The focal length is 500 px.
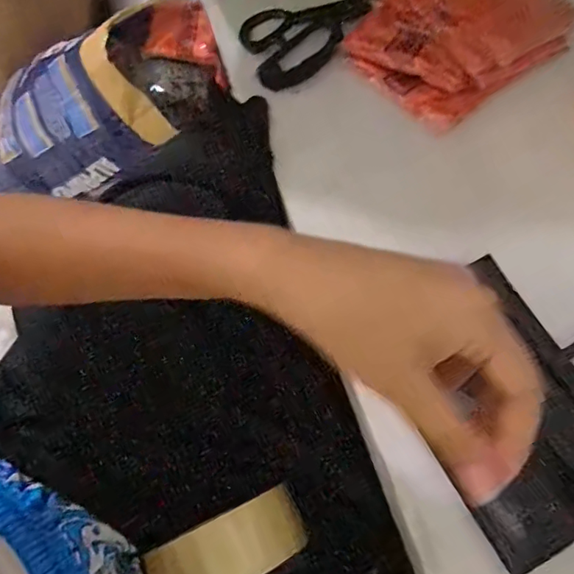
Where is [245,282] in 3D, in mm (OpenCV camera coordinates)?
(-18, -2, 215)

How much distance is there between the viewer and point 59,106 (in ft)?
2.826

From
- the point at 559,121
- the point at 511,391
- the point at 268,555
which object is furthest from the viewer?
the point at 559,121

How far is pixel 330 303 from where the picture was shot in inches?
8.16

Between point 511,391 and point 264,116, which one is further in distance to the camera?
point 264,116

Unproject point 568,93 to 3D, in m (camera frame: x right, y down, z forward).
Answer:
(0.247, -0.171, 0.453)

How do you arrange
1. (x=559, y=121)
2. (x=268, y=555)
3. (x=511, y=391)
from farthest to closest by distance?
1. (x=559, y=121)
2. (x=268, y=555)
3. (x=511, y=391)

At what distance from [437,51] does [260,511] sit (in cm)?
41.8

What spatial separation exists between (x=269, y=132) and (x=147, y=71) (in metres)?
0.485

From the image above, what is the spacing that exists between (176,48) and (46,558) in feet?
2.468

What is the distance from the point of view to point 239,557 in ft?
1.204

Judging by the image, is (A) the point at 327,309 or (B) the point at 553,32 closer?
(A) the point at 327,309

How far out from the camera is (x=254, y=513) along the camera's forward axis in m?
0.381

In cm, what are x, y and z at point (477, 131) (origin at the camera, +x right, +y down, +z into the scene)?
(16.7, -13.7, 44.9)

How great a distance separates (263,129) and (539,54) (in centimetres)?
25.6

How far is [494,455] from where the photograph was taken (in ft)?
0.681

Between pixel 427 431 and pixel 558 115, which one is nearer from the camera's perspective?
pixel 427 431

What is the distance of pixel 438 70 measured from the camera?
1.495ft

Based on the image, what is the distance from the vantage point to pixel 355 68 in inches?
18.33

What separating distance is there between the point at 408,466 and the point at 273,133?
0.297 m

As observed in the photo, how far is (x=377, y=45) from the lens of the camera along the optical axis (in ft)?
1.525

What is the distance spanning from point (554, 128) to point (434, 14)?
0.490ft

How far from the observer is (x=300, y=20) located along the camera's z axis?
482 mm
